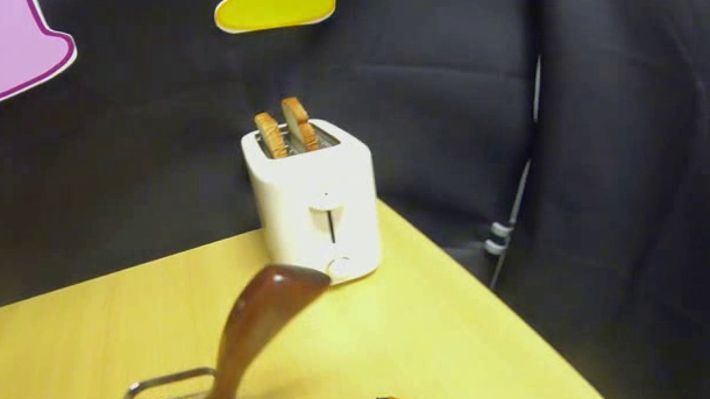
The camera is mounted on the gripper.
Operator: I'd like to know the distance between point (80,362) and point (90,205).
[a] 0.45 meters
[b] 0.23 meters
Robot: [b] 0.23 meters
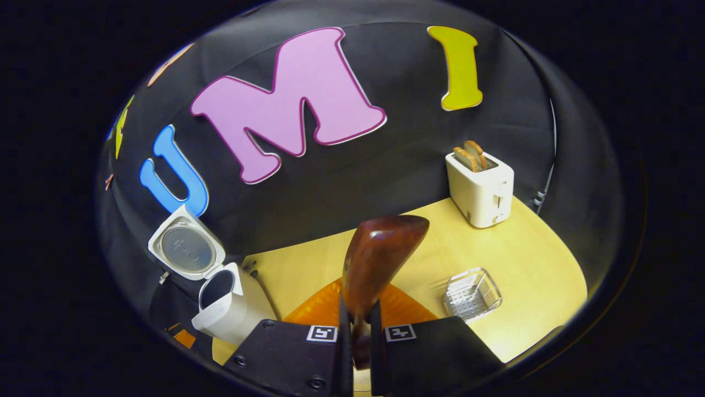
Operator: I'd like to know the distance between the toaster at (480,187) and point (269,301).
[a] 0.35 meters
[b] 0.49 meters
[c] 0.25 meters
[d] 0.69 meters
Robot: [d] 0.69 meters
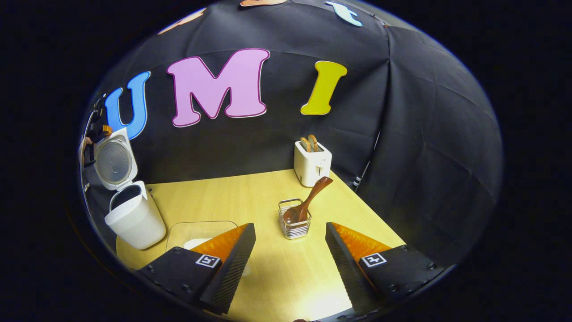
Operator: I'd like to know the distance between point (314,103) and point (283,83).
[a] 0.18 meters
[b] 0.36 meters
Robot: [a] 0.18 meters
